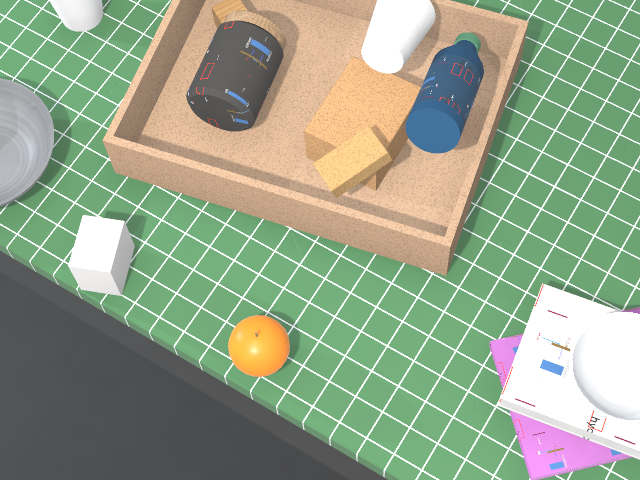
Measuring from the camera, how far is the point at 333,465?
2.119 meters

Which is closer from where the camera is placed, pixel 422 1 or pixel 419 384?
pixel 419 384

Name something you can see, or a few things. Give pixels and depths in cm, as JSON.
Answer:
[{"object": "cup", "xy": [396, 32], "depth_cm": 135.4}, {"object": "bottle", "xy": [446, 96], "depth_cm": 129.8}]

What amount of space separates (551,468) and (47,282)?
1.293 metres

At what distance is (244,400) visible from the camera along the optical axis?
217.5 cm

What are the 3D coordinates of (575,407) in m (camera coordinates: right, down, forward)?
(0.259, 0.170, 1.241)

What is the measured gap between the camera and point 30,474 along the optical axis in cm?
213.2

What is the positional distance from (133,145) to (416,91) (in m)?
0.321

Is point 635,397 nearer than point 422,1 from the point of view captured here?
Yes

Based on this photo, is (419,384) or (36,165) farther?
(36,165)

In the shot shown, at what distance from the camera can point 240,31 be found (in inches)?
54.79

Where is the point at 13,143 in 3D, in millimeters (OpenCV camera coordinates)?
(-359, -113, 1436)

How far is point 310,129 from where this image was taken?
1359 millimetres

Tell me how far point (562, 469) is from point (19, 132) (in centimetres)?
72.5

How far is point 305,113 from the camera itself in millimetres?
1440

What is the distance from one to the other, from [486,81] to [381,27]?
0.541ft

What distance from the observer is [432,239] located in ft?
4.215

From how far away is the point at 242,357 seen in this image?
4.145 feet
